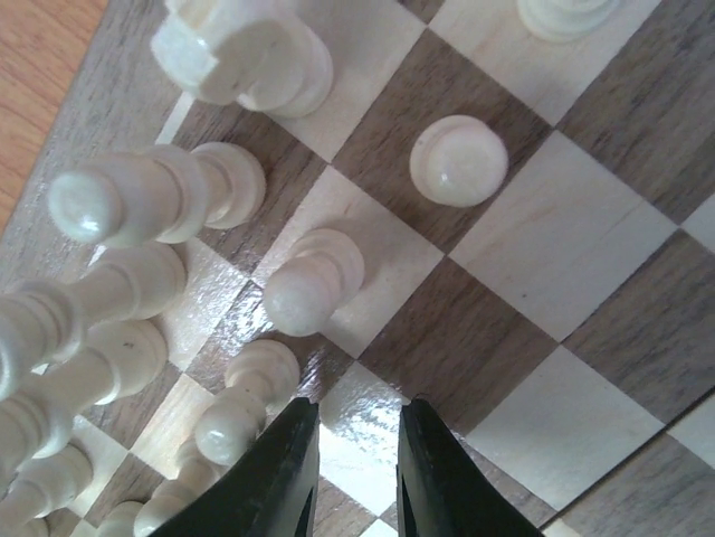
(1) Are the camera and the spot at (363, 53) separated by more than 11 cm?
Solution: no
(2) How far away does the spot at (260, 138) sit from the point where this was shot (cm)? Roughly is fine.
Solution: 9 cm
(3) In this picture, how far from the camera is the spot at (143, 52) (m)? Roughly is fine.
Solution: 0.09 m
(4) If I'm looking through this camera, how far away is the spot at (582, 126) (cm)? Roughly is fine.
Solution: 8 cm
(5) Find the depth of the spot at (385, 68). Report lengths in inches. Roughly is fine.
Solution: 3 in
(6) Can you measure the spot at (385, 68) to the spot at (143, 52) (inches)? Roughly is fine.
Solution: 2 in
